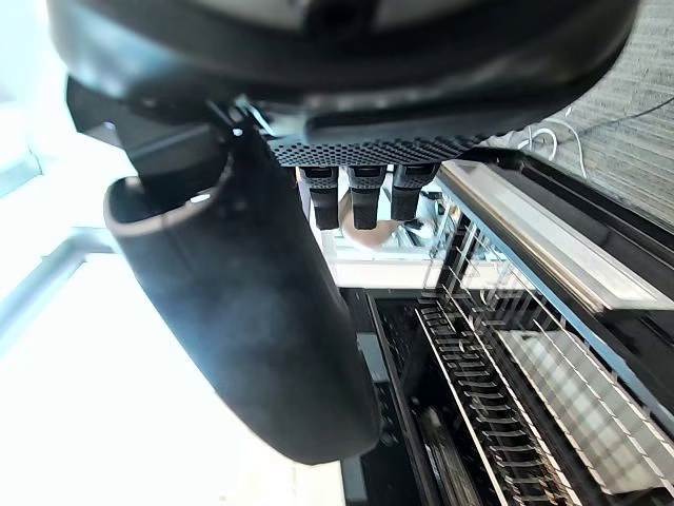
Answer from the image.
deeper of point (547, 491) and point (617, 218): point (547, 491)
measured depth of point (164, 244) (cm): 4.8
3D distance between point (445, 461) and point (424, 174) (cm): 45.4
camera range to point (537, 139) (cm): 100.4
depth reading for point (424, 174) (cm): 13.1
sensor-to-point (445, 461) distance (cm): 43.8
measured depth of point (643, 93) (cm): 69.6
